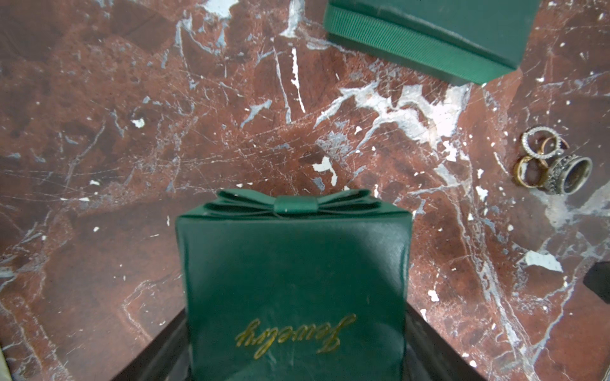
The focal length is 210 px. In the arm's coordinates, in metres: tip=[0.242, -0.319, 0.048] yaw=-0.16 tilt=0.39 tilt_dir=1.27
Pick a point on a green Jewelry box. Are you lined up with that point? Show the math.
Green Jewelry box: at (295, 266)
Going straight down, the gripper lands at: (303, 310)
Gap right in the image ≈ -0.003 m
Gap up in the image ≈ 0.026 m
Image right, in the arm's axes = (cos(yaw), sin(yaw)) = (cos(-0.16), sin(-0.16)) = (0.987, -0.159)
Image up, in the arm's axes = (-sin(yaw), cos(yaw)) = (0.159, 0.987)
Move = gap right × image right + gap up × image up = -0.003 × (0.987, -0.159) + 0.026 × (0.159, 0.987) = (0.001, 0.026) m
New position = tip + move = (0.242, -0.319) + (0.001, 0.026) = (0.243, -0.293) m
Length of the move = √(0.001² + 0.026²) = 0.026 m
Lined up (within 0.02 m)? 0.026 ≥ 0.02, so no
